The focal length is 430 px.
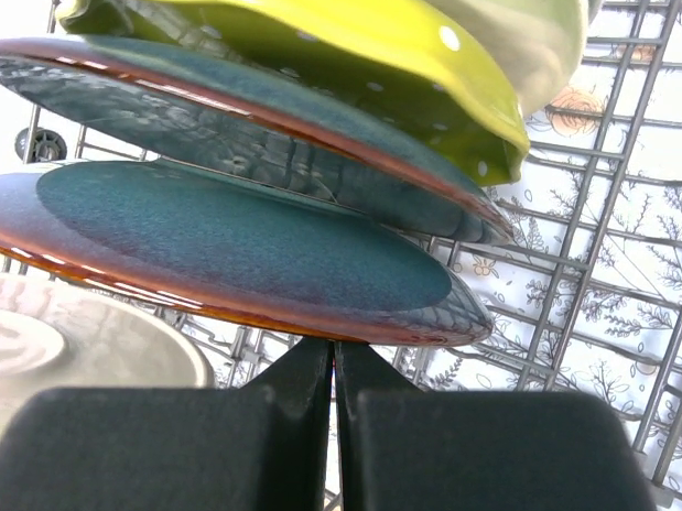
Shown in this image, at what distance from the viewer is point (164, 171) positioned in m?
0.132

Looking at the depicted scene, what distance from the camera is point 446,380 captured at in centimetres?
26.4

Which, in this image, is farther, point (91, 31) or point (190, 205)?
point (91, 31)

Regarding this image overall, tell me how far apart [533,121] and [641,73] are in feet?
0.178

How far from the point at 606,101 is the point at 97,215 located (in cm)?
24.8

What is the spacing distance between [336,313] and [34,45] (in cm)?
9.6

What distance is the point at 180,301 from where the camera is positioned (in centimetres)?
9.2

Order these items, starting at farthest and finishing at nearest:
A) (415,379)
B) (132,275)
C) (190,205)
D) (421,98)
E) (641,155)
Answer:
(415,379), (641,155), (421,98), (190,205), (132,275)

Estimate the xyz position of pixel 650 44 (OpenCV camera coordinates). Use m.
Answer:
(0.159, -0.108, 0.222)

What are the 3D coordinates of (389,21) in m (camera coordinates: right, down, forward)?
(0.012, -0.059, 0.109)

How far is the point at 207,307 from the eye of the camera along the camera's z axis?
92mm

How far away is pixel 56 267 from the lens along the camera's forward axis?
0.306ft

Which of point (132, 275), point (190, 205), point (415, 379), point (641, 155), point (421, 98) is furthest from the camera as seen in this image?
point (415, 379)

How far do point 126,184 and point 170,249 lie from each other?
0.113ft

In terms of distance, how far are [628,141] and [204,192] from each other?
0.702ft

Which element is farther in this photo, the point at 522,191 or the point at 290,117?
the point at 522,191

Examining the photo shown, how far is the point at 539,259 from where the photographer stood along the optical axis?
0.242m

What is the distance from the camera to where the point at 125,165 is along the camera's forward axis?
13.2cm

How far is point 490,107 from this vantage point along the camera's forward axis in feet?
0.418

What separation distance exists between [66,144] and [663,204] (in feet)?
1.392

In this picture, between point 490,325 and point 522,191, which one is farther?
point 522,191

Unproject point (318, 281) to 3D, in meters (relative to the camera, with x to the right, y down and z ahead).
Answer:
(-0.005, 0.006, 0.107)

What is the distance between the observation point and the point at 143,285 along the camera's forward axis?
0.301ft
